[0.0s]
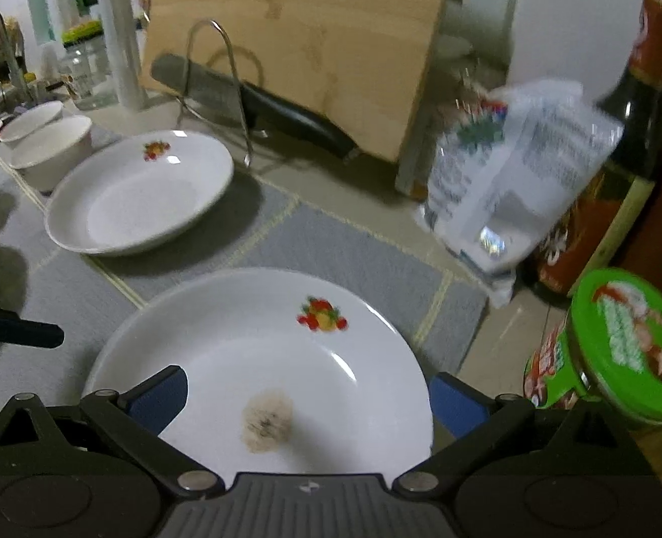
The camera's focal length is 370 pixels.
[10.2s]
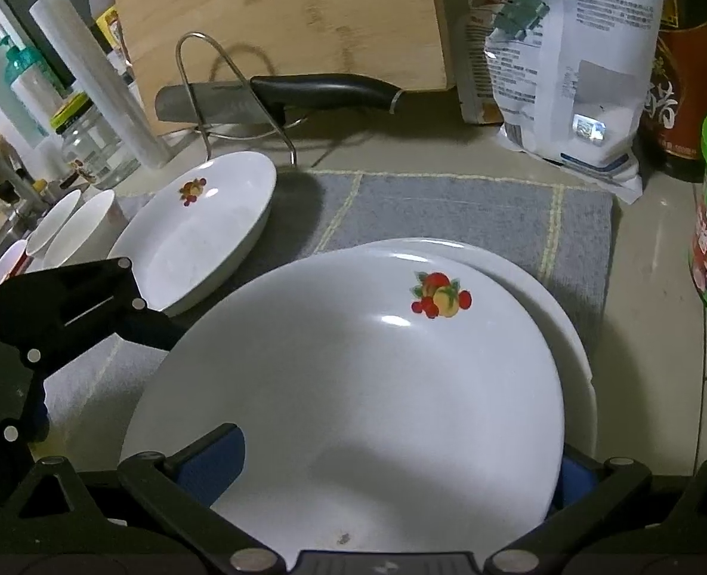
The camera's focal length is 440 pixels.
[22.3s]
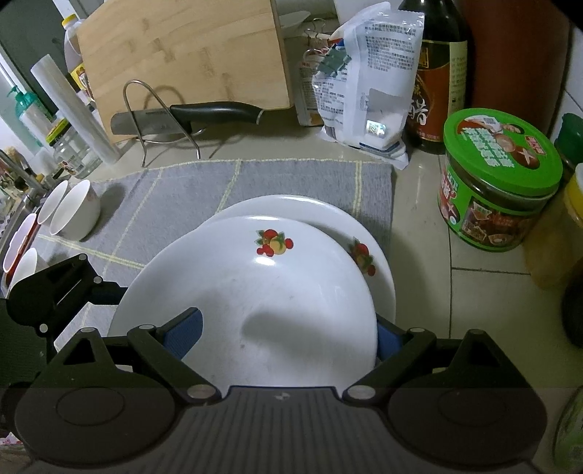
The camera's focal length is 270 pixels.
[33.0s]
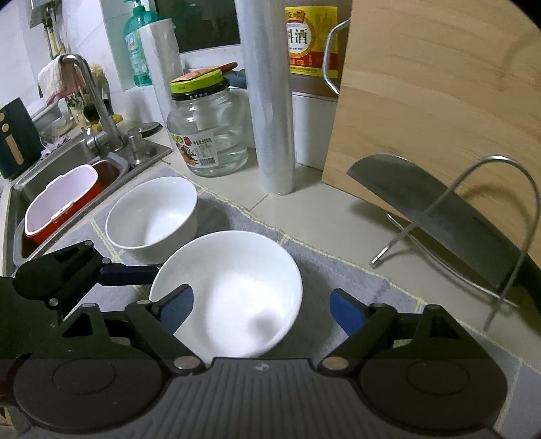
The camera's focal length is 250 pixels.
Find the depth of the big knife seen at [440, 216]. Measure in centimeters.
16.4 centimetres.
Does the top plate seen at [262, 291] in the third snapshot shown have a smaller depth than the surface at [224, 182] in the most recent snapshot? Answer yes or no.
Yes.
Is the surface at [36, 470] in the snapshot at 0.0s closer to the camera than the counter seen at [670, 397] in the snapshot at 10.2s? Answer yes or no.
Yes.
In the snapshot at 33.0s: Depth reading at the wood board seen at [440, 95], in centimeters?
13.4 centimetres.
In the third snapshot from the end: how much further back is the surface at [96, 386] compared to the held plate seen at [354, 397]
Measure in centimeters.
13.1 centimetres.
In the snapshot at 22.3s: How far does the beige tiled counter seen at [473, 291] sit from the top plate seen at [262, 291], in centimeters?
15.7 centimetres.
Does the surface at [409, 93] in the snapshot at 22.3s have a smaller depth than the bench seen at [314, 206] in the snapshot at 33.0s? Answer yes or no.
Yes.
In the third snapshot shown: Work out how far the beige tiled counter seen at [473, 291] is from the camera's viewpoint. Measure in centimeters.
16.6 centimetres.
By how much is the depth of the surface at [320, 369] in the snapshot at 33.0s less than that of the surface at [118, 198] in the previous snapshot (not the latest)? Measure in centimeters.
32.6 centimetres.
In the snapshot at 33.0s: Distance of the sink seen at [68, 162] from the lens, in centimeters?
70.3 centimetres.
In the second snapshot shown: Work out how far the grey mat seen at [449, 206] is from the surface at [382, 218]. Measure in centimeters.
4.4 centimetres.
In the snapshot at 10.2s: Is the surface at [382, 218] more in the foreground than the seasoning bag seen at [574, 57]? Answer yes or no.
No.
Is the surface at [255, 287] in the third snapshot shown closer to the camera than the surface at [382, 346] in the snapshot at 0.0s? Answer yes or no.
Yes.
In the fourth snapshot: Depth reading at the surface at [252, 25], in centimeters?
17.4 centimetres.
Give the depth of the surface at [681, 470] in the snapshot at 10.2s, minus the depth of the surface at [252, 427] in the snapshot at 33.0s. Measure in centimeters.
9.1 centimetres.
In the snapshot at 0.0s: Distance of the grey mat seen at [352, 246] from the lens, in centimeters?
28.8 centimetres.
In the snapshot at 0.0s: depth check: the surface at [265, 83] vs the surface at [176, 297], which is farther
The surface at [265, 83].
